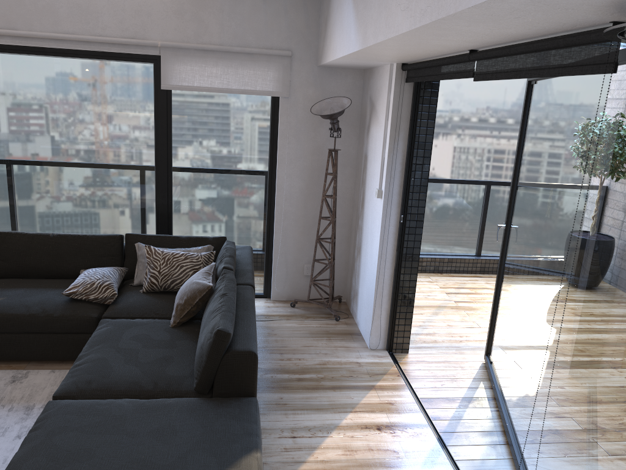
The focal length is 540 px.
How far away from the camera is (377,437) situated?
3.01m

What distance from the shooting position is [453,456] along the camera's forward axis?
9.64 feet

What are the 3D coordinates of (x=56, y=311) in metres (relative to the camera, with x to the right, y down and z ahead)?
(-1.67, 0.44, 3.53)

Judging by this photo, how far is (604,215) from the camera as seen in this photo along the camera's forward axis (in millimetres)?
2033

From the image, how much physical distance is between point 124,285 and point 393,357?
2089 mm

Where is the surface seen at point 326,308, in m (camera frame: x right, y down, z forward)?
(0.12, 0.55, 4.63)

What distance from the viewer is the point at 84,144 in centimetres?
447

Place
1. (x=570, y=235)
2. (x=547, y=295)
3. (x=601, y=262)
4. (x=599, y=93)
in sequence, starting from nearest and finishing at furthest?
(x=601, y=262) < (x=599, y=93) < (x=570, y=235) < (x=547, y=295)

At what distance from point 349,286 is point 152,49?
2550 millimetres

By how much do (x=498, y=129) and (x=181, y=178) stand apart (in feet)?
125

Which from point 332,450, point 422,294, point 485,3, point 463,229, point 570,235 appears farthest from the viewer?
point 463,229

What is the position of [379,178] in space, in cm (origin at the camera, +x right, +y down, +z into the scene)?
(47, -46, 384)

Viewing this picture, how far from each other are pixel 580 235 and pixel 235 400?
174 cm

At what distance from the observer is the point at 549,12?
1451 millimetres

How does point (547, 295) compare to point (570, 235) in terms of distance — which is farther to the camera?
point (547, 295)

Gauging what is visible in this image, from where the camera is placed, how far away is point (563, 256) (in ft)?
8.11

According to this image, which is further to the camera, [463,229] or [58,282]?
[463,229]

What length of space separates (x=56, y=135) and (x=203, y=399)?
2889mm

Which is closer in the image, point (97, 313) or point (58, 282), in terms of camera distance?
point (97, 313)

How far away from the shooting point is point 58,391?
8.63ft

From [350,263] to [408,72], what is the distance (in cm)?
187

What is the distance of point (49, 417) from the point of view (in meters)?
2.41

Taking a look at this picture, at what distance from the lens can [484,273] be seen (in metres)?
6.24
